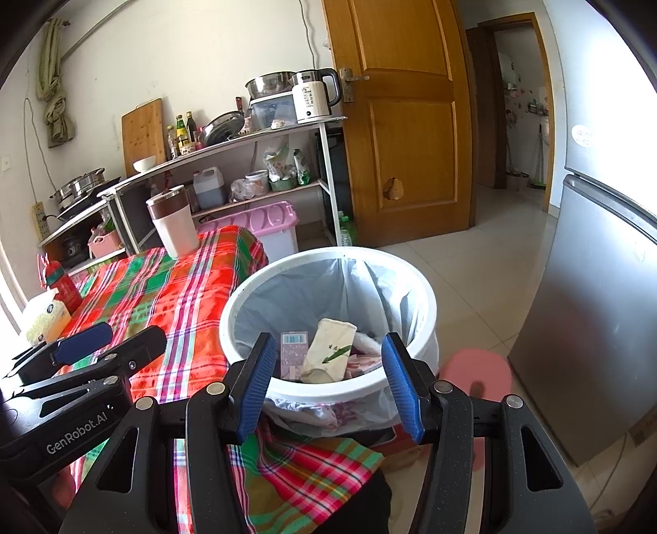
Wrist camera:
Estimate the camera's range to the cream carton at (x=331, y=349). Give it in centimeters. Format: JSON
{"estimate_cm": 29.2}
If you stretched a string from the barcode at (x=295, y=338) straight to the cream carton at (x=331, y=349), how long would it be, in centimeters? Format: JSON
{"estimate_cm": 5.7}
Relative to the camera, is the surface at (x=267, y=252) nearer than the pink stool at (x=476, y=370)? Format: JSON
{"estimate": false}
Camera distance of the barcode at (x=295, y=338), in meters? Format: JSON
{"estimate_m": 0.326}
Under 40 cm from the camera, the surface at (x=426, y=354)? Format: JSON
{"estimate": true}
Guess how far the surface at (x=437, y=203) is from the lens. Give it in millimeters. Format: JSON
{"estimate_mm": 1323}
